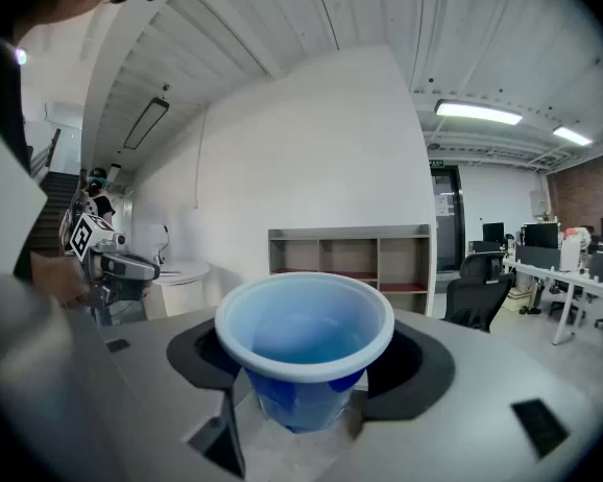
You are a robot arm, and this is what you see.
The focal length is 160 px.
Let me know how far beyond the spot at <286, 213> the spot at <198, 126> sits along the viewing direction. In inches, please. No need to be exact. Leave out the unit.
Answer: 16
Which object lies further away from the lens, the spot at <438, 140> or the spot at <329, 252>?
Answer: spot at <438, 140>
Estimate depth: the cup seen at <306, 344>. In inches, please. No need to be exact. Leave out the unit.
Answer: 4
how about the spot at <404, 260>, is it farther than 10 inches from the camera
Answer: Yes.
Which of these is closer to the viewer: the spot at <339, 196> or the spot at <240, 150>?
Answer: spot at <339, 196>
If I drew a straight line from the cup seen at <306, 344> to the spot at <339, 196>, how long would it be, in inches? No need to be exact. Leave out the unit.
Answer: 35
